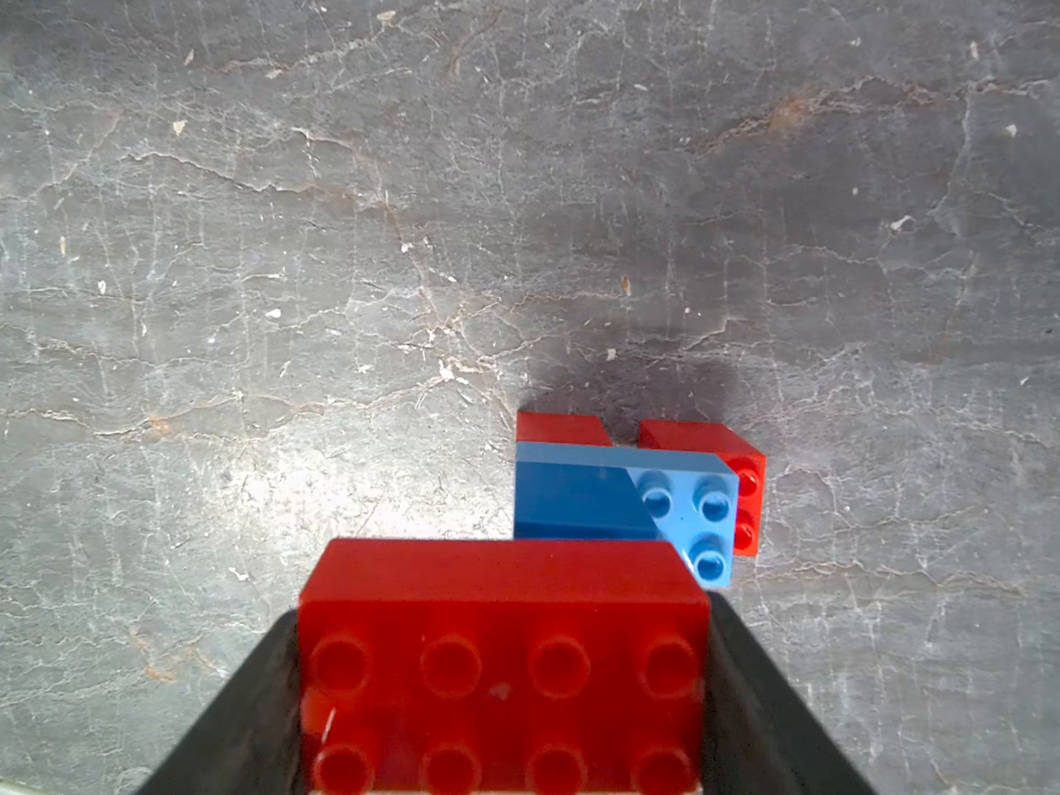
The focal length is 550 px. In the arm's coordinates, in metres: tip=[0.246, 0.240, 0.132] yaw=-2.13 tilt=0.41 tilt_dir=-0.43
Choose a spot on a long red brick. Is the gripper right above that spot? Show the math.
Long red brick: pixel (501, 603)
Spot straight below the gripper: (496, 655)
Gap right in the image ~ 0.001 m
Gap up in the image ~ 0.013 m
Image right, in the arm's axes = (cos(yaw), sin(yaw)) = (cos(-2.13), sin(-2.13)) = (-0.531, -0.848)
Image up, in the arm's axes = (-sin(yaw), cos(yaw)) = (0.848, -0.531)
Move = gap right * image right + gap up * image up = 0.001 * (-0.531, -0.848) + 0.013 * (0.848, -0.531) = (0.010, -0.008) m
New position = tip + move = (0.246, 0.240) + (0.010, -0.008) = (0.256, 0.232) m
Length of the move = sqrt(0.010**2 + (-0.008)**2) = 0.013 m
Lined up (within 0.02 m)? 0.013 < 0.02, so yes
